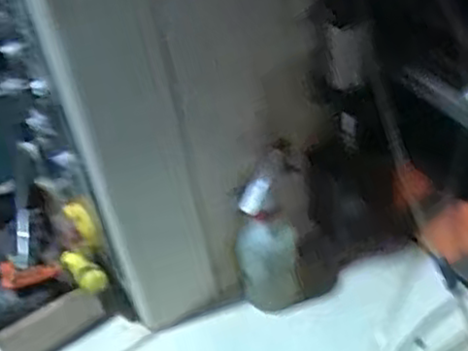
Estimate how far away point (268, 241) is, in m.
0.847
